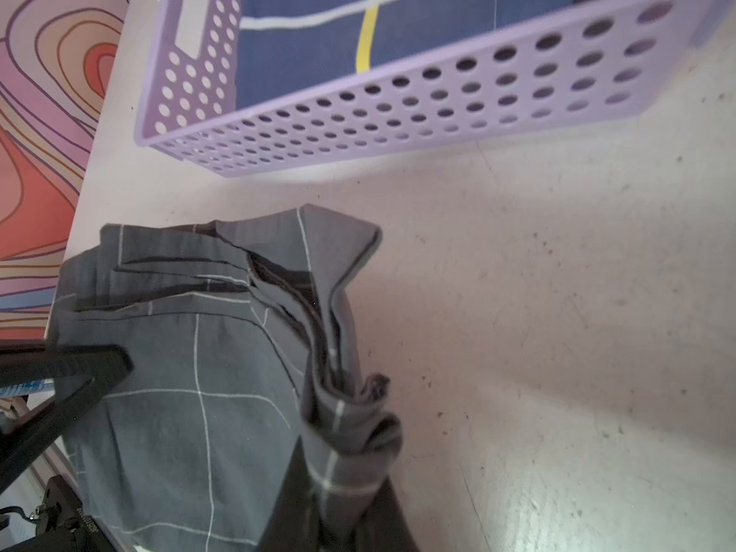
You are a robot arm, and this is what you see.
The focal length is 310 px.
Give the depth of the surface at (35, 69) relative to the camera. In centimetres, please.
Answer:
Approximately 42.4 cm.
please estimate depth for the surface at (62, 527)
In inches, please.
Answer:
I'd estimate 11.9 in.
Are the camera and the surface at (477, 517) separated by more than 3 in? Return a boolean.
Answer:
true
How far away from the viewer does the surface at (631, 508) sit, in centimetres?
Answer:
I'd estimate 14.6 cm.
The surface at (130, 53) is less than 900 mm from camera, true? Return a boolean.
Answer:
true
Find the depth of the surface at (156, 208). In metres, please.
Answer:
Around 0.357 m.
